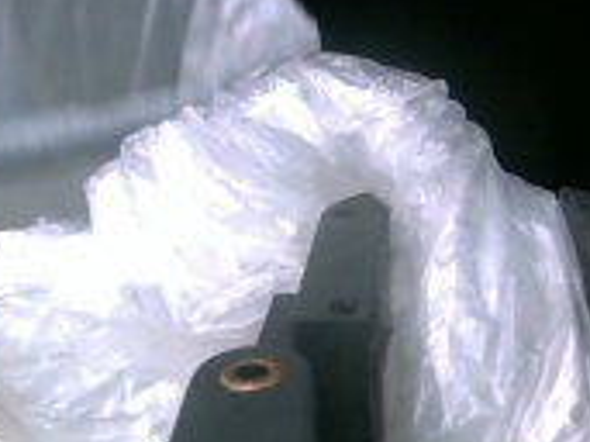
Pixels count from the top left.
- For this photo, is pixel (122, 94) or pixel (350, 402) closer to the camera?
1: pixel (122, 94) 2: pixel (350, 402)
- 2
- What is the depth value of pixel (315, 309)?
1: 2 cm 2: 8 cm 3: 5 cm 4: 3 cm
- 2
- the camera and pixel (305, 343) more than 5 cm apart?
1: No 2: Yes
- 2
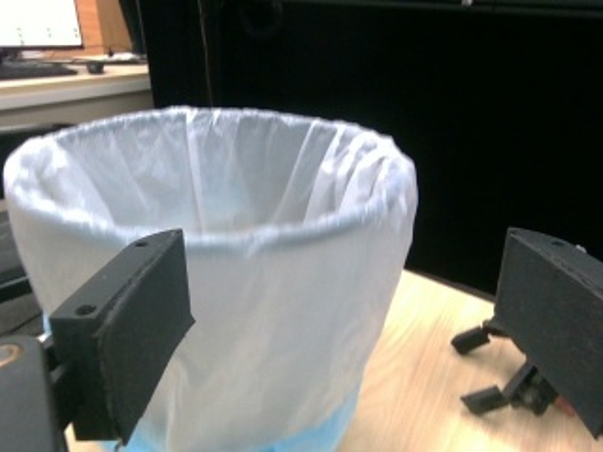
- For this photo, is pixel (181, 144) or pixel (296, 262) closer to the camera?
1: pixel (181, 144) 2: pixel (296, 262)
- 2
- What is the depth value of pixel (355, 91)?
1: 214 cm 2: 136 cm
- 2
- the camera and pixel (355, 383) more than 60 cm apart?
1: Yes 2: No
- 2
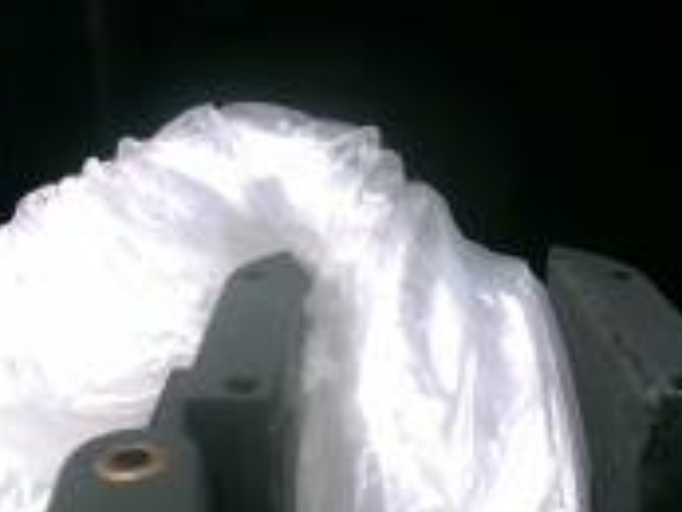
- For this photo, is pixel (155, 104) or pixel (616, 214) closer to the camera?
1: pixel (155, 104) 2: pixel (616, 214)
- 2
- What is the depth value of pixel (356, 96)?
1: 290 cm 2: 607 cm 3: 138 cm
- 3
- the camera and pixel (538, 116) more than 200 cm apart?
1: Yes 2: No
- 2
